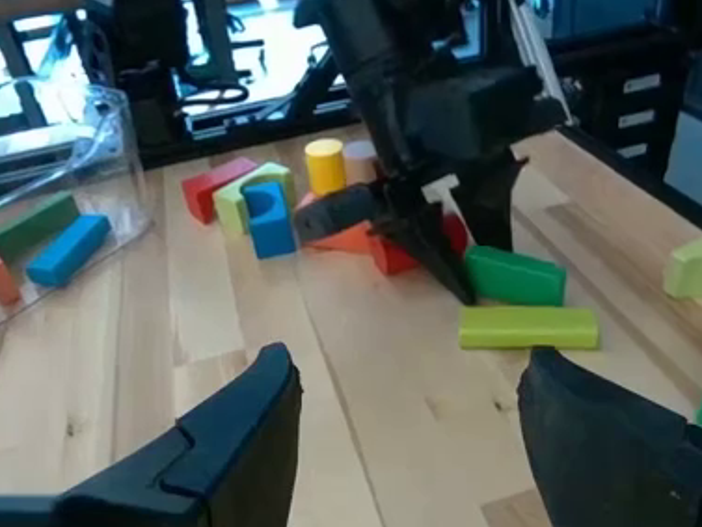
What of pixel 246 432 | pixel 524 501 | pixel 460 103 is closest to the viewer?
pixel 246 432

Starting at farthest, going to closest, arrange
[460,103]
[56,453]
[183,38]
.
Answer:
[183,38] → [56,453] → [460,103]

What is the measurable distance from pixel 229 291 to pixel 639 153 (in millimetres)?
559

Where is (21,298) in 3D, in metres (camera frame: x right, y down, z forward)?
(-0.236, 0.025, 0.430)

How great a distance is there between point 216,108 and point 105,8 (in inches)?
6.17

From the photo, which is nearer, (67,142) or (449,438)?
(449,438)

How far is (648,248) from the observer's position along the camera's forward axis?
1.316ft

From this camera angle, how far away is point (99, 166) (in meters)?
0.45

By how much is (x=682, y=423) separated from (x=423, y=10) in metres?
0.29

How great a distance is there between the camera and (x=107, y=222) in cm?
48.9

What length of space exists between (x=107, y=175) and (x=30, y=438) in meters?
0.21

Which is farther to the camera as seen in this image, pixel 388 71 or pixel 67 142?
pixel 67 142

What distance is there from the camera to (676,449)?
67mm

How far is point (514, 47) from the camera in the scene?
61.1 cm

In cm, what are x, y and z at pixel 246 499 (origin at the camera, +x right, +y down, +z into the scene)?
(-1.2, 2.8, 7.0)

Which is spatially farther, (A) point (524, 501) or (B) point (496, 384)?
(B) point (496, 384)

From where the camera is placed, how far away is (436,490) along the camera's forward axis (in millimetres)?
275

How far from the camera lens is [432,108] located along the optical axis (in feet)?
1.04

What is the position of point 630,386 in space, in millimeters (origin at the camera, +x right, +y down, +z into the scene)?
(145, 64, 310)

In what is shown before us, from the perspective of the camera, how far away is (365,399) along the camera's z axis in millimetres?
325

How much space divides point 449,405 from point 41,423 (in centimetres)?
22.8

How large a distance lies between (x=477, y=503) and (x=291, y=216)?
270 mm

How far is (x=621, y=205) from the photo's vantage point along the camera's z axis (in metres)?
0.45
